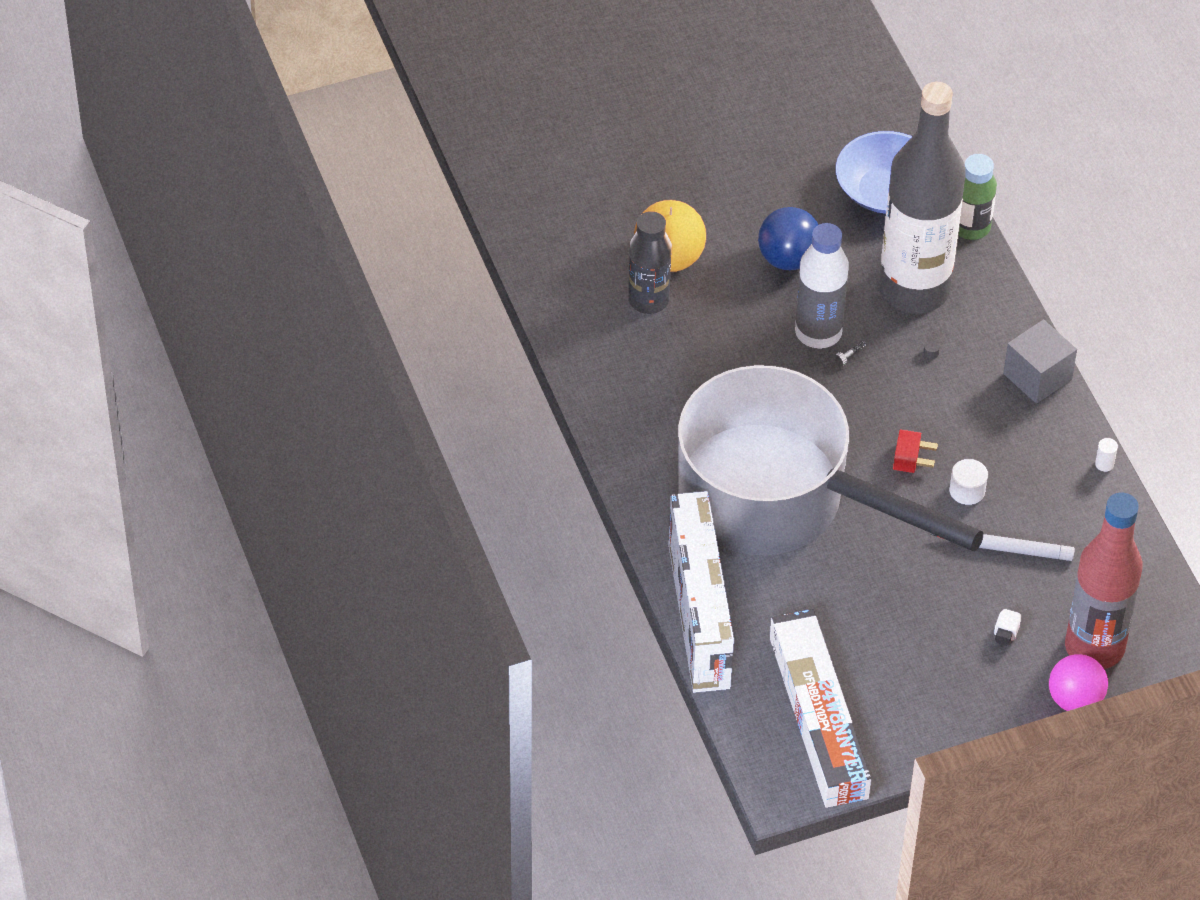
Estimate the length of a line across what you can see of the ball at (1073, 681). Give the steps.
Actual size ≈ 5.5 cm
Edges: (1050, 689), (1104, 671)
Size in the image = √((1104 − 1050)² + (689 − 671)²) = 57 px
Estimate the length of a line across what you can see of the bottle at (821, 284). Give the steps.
Actual size ≈ 4.8 cm
Edges: (799, 283), (846, 287)
Size in the image = √((846 − 799)² + (287 − 283)²) = 47 px
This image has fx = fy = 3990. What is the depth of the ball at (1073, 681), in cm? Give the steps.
Distance = focal length × actual size ÷ size in the image = 3990 × 5.5 ÷ 57 = 385.0 cm
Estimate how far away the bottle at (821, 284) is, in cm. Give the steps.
Distance = focal length × actual size ÷ size in the image = 3990 × 4.8 ÷ 47 = 407.5 cm
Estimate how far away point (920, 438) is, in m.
4.061
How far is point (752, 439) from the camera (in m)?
4.076
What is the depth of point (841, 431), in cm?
399.5
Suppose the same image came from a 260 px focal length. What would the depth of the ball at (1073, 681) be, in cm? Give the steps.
Distance = focal length × actual size ÷ size in the image = 260 × 5.5 ÷ 57 = 25.1 cm
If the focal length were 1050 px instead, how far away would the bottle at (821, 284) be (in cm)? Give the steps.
Distance = focal length × actual size ÷ size in the image = 1050 × 4.8 ÷ 47 = 107.2 cm
